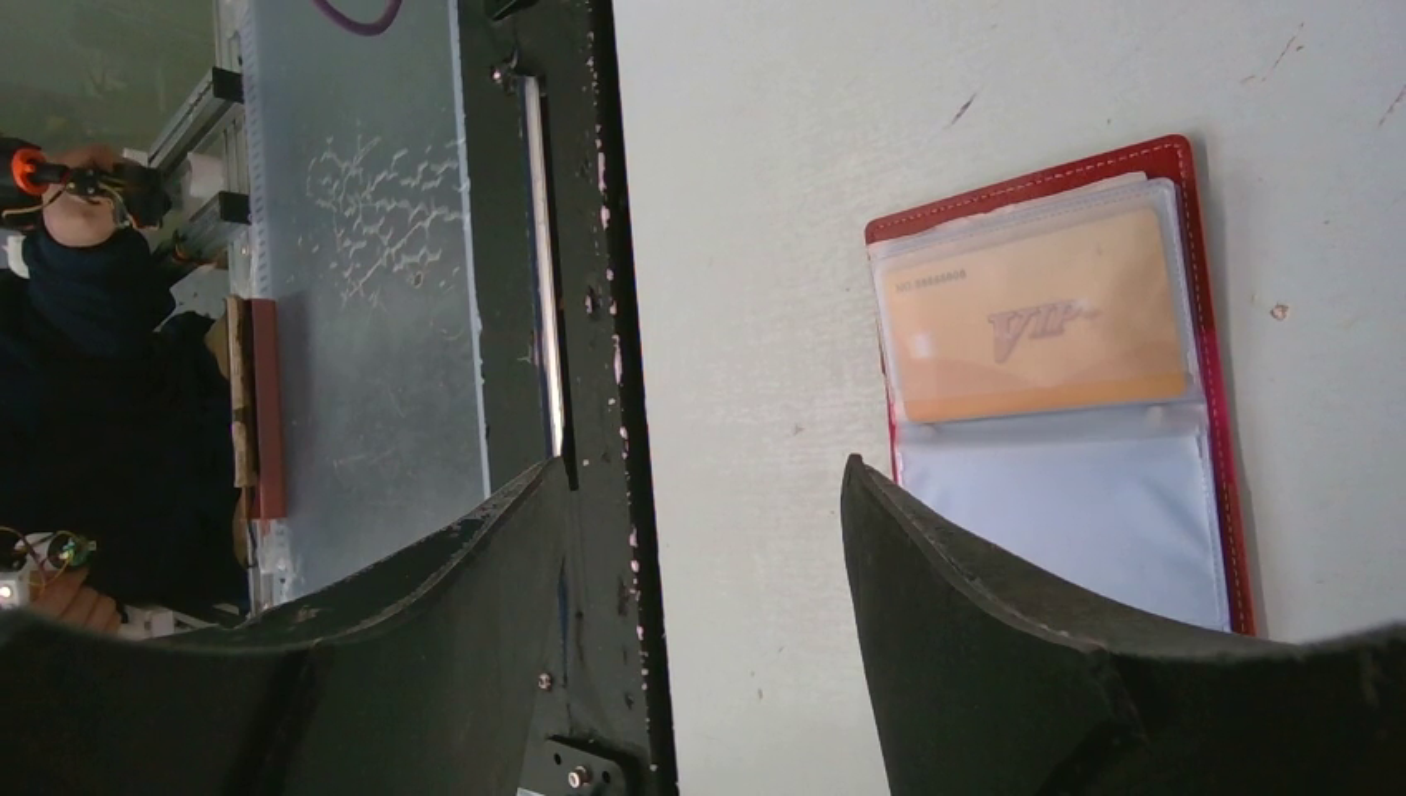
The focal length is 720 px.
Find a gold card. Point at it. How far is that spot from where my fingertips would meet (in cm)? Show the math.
Where the fingertips would meet: at (701, 479), depth ≈ 14.9 cm
Gold card: at (1032, 322), depth ≈ 22.5 cm
Ahead = object depth - fingertip depth = 22.5 - 14.9 = 7.6 cm
Right of the fingertips ≈ 10.3 cm
Down from the fingertips ≈ -4.1 cm
Distance = √(ahead² + right² + down²) = √(7.6² + 10.3² + (-4.1)²) = 13.4 cm
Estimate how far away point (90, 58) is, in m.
1.502
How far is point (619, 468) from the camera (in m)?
0.365
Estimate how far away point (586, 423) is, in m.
0.380
